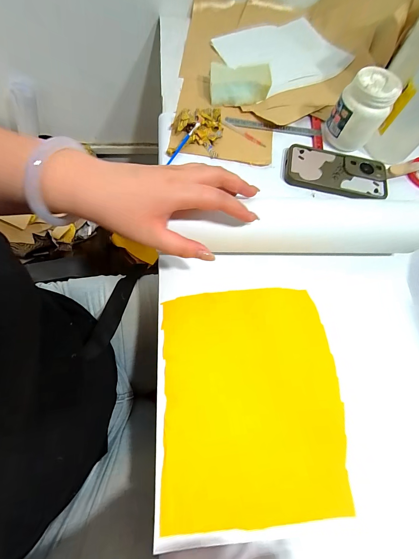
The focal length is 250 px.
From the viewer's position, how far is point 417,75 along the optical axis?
1.172 feet

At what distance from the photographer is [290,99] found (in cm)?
45.1

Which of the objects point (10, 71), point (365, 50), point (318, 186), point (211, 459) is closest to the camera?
point (211, 459)

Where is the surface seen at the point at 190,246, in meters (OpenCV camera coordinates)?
(-0.019, -0.033, 0.256)

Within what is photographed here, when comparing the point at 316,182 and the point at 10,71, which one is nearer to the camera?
the point at 316,182

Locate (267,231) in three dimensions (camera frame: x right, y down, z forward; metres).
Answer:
(0.070, -0.059, 0.309)

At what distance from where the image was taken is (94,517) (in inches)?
13.01

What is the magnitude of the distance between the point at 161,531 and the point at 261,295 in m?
0.261

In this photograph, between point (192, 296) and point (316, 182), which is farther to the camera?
point (316, 182)

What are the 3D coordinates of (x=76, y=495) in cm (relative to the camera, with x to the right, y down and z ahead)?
(-17.7, 29.0, 34.1)

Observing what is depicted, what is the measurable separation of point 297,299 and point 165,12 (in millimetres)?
685

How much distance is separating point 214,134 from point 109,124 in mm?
462

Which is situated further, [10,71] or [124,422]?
[10,71]

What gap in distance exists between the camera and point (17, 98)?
2.147 feet

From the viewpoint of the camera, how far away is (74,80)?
650mm

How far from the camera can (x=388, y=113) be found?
1.244 ft

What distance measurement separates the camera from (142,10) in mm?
576

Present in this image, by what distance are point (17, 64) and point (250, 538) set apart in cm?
98.2

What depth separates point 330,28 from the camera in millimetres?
532

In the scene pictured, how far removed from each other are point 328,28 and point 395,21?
0.131m

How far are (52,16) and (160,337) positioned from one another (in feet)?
3.261

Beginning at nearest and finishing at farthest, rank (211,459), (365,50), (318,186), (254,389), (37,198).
(37,198)
(211,459)
(254,389)
(318,186)
(365,50)

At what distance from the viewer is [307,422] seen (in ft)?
0.955
